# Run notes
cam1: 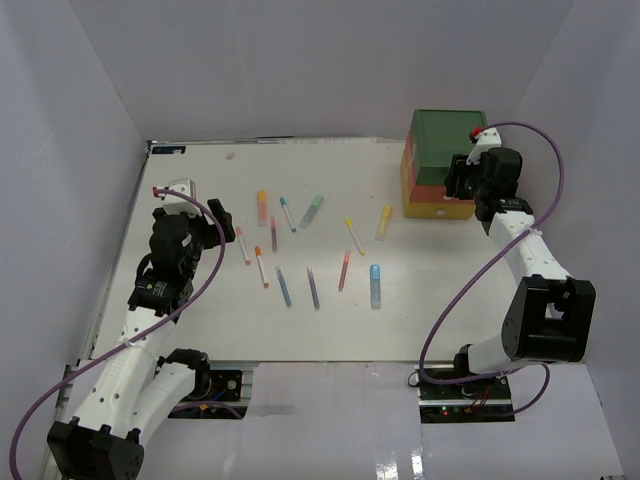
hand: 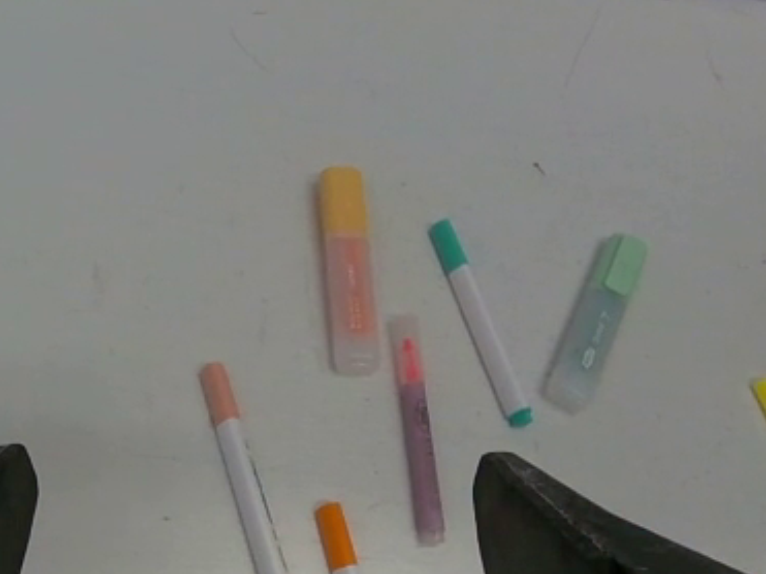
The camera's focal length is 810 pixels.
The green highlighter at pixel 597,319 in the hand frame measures 1 inch across.
